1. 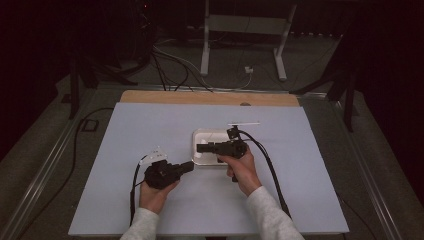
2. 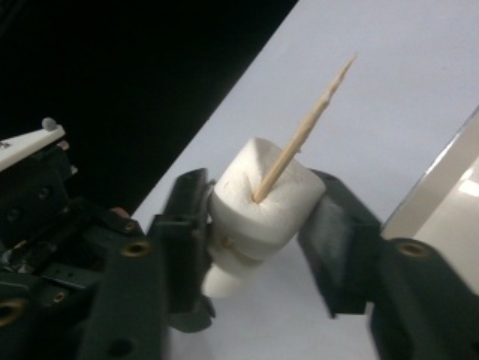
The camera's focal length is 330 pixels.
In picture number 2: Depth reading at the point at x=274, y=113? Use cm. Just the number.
36.3
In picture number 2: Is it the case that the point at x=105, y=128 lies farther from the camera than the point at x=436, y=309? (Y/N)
Y
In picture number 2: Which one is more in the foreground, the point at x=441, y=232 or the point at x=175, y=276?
point at x=175, y=276
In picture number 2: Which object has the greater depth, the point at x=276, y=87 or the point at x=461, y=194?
point at x=276, y=87
